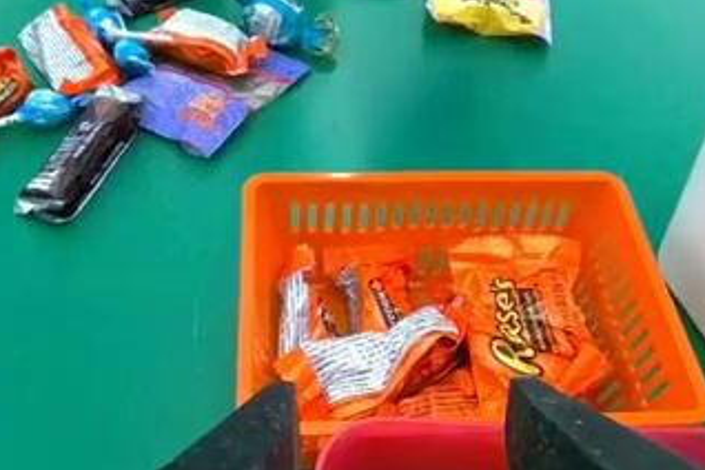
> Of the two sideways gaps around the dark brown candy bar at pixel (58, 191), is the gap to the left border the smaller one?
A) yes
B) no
A
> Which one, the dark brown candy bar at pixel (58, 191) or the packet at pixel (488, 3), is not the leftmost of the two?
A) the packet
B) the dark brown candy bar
A
